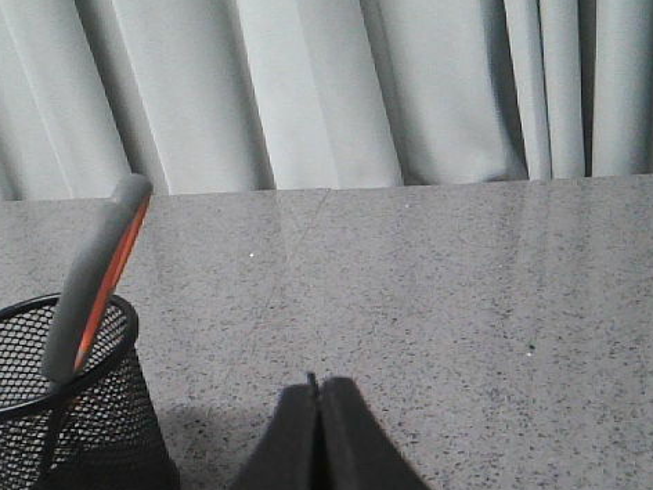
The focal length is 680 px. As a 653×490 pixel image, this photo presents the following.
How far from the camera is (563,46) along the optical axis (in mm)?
570

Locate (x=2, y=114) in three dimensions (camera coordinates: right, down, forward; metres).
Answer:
(-0.356, -0.143, 0.747)

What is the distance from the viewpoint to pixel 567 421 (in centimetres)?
34.0

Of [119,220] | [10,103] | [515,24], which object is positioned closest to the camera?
[119,220]

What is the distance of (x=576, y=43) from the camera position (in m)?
0.573

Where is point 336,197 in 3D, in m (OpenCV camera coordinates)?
(0.010, -0.045, 0.635)

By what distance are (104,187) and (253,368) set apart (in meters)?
0.385

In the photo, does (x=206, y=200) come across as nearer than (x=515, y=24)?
No

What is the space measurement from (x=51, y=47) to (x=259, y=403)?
0.444 m

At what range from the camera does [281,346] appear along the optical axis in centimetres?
43.2

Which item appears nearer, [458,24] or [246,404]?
[246,404]

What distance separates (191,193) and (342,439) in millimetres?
633

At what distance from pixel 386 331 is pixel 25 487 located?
0.228m

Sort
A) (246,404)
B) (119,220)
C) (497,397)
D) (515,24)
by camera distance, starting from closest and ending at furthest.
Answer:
(119,220)
(497,397)
(246,404)
(515,24)

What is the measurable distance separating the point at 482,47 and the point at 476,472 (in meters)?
0.398

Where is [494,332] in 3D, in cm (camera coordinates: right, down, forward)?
(10.2, 5.3, 41.3)

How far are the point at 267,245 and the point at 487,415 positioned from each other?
26.6 cm

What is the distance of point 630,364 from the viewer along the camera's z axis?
0.372m

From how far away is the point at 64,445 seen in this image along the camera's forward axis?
269 millimetres

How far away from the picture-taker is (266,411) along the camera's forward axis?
379 mm

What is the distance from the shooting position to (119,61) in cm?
67.2

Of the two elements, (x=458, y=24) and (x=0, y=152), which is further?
(x=0, y=152)

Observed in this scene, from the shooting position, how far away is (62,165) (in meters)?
0.714
